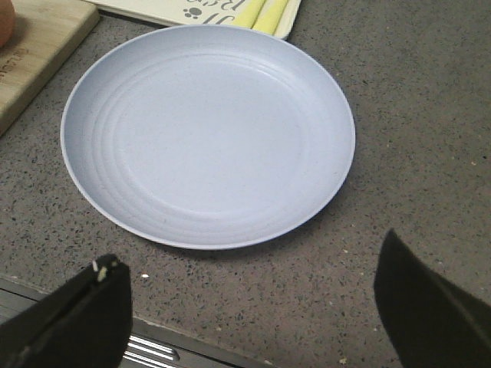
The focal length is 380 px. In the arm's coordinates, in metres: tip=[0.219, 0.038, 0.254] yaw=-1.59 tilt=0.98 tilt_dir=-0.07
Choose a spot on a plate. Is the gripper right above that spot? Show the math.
Plate: pixel (207, 138)
Spot straight below the gripper: (238, 363)
Gap right in the picture ≈ -0.026 m
Gap up in the picture ≈ 0.171 m
Picture right, in the arm's axes = (cos(yaw), sin(yaw)) = (cos(-1.59), sin(-1.59)) = (-0.019, -1.000)
Picture up, in the arm's axes = (-sin(yaw), cos(yaw)) = (1.000, -0.019)
Move = gap right × picture right + gap up × picture up = -0.026 × (-0.019, -1.000) + 0.171 × (1.000, -0.019) = (0.171, 0.023) m
New position = tip + move = (0.219, 0.038) + (0.171, 0.023) = (0.390, 0.061) m
Distance to move = √(0.171² + 0.023²) = 0.173 m
Lined up (within 0.02 m)? 0.173 ≥ 0.02, so no
